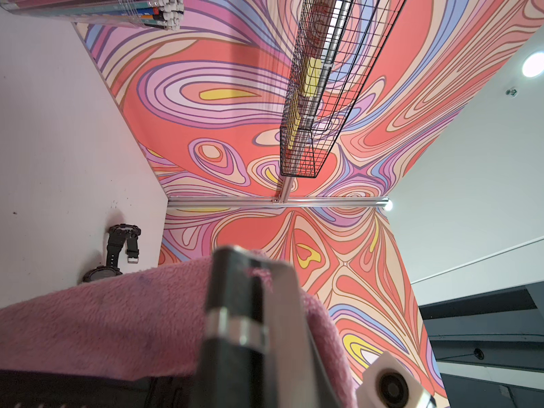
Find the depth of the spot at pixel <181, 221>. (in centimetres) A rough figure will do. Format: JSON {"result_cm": 90}
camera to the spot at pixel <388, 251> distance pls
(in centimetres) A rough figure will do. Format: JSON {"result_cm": 93}
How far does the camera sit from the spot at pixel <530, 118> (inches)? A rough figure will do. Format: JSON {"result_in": 50}
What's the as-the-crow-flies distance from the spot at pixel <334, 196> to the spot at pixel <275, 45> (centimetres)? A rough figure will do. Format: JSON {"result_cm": 66}
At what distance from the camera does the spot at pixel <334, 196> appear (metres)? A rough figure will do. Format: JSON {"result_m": 1.00}
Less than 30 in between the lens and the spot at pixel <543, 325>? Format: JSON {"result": false}
